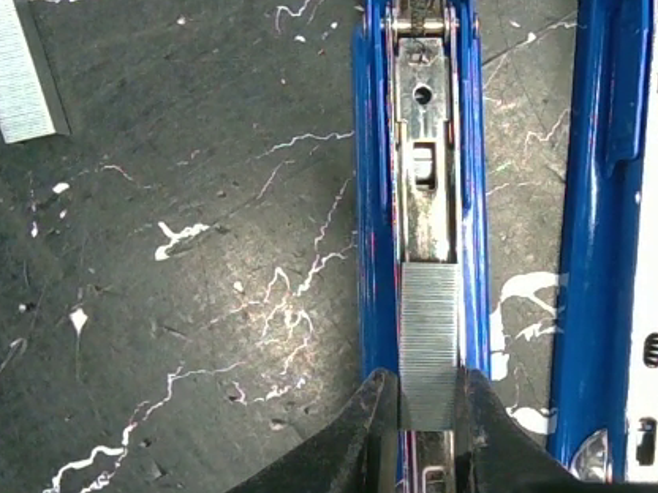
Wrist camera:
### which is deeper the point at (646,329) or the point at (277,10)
point at (277,10)

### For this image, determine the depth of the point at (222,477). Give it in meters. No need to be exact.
0.20

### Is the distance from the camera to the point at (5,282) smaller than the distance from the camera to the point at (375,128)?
Nope

